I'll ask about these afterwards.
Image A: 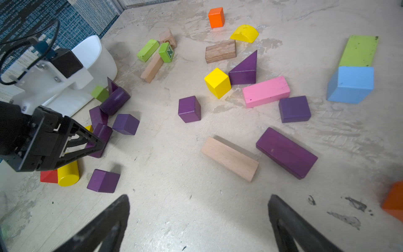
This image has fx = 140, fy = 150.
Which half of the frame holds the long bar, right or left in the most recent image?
right
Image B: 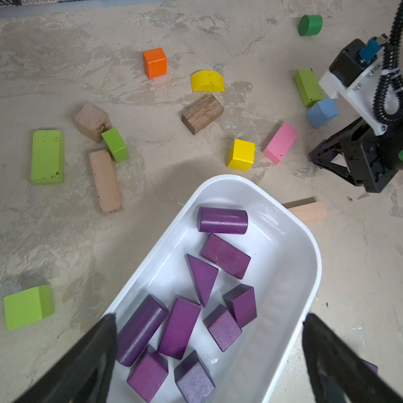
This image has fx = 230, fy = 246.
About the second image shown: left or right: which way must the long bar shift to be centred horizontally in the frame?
right
